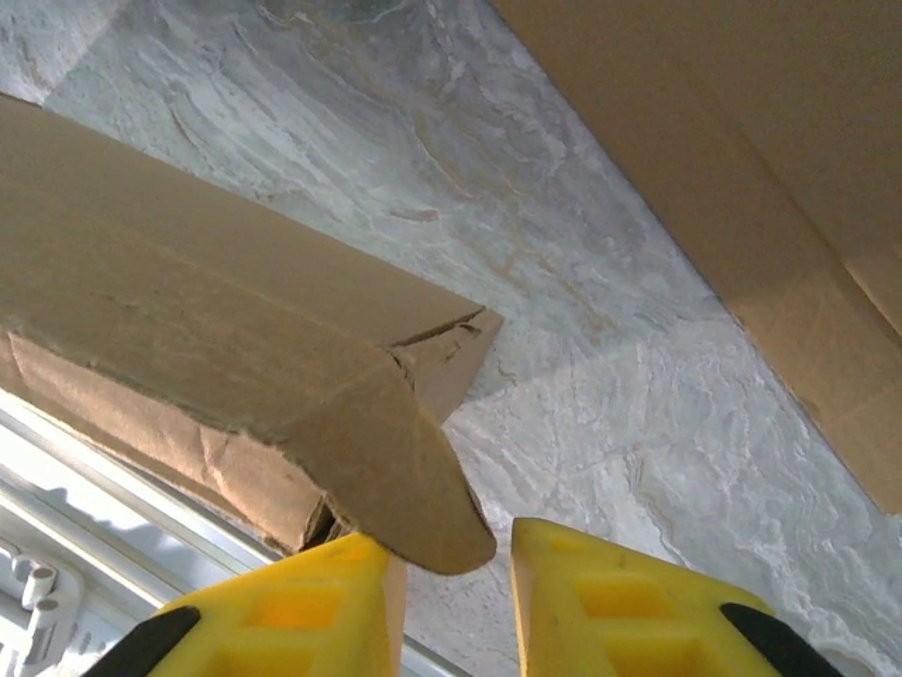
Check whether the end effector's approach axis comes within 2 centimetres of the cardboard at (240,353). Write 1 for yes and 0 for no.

0

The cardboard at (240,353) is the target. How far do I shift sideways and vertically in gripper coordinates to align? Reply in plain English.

Move the gripper 3.4 centimetres left and 3.4 centimetres up.

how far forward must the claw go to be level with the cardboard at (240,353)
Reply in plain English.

Close to 0.6 centimetres.

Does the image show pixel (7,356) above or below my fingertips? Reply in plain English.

Pixel (7,356) appears above the fingertips in the image.

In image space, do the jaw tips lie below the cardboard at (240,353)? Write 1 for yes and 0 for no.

1.

